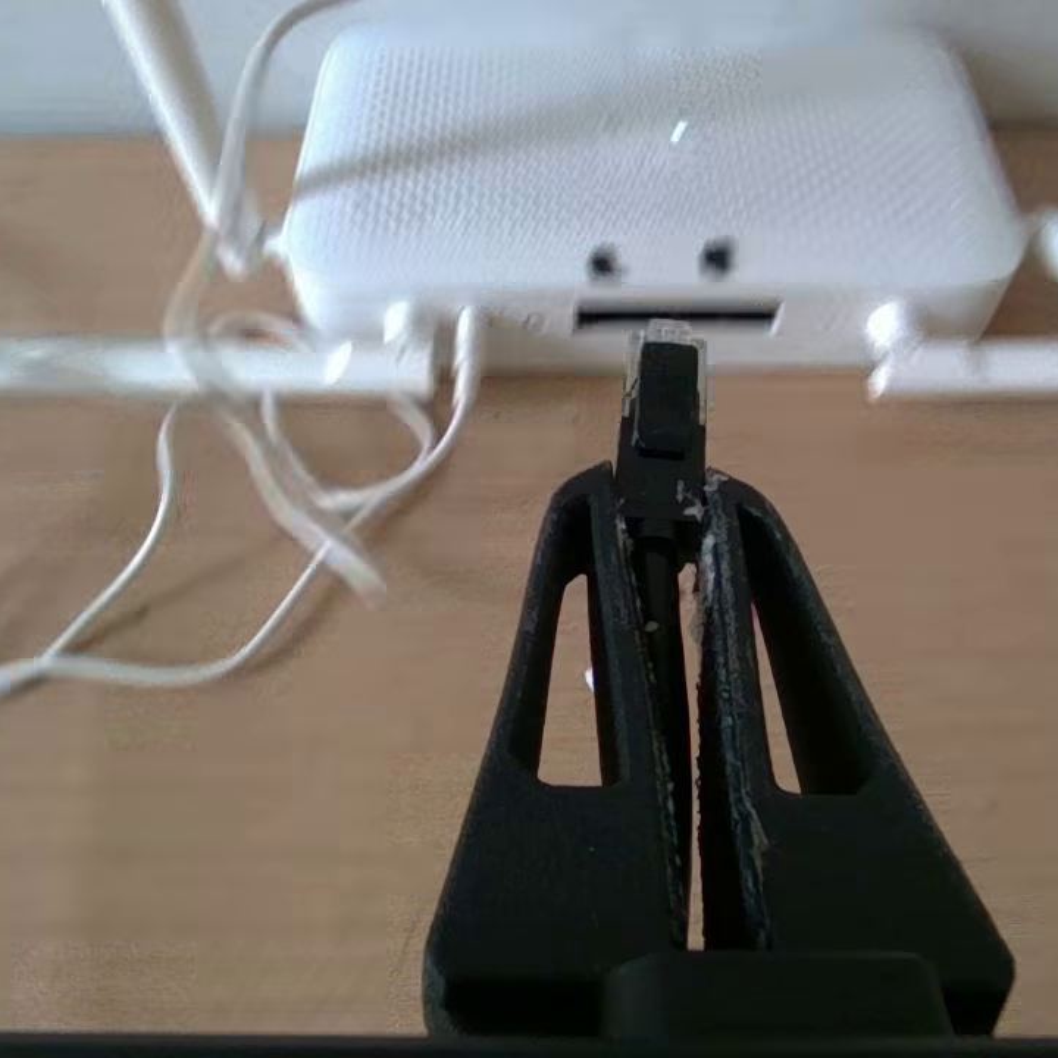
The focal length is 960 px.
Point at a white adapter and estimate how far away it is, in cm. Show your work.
Location: (604, 185)
Opposite edges: (293, 198), (1013, 204)
Apparent span = √((1013 - 293)² + (204 - 198)²) = 720 px
Actual span ≈ 19.8 cm
Depth = focal length × actual span / apparent span = 960 × 19.8 / 720 = 26.4 cm
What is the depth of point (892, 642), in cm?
24.3
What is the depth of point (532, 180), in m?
0.265
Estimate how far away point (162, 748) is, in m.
0.224
